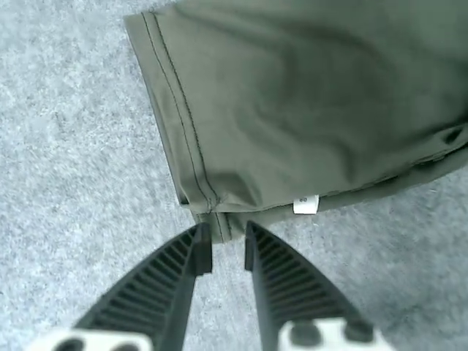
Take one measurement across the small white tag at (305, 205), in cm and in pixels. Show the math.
Real span ≈ 1.7 cm
Opposite edges: (292, 205), (318, 205)
Span in the image = 318 - 292 = 26 px
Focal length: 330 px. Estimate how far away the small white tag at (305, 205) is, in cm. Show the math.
Depth = focal length × real span / span in the image = 330 × 1.7 / 26 = 21.6 cm
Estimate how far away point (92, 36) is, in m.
0.23
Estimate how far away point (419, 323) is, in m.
0.23
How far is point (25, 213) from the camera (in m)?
0.25
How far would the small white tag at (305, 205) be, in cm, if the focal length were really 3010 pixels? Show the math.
Depth = focal length × real span / span in the image = 3010 × 1.7 / 26 = 196.8 cm
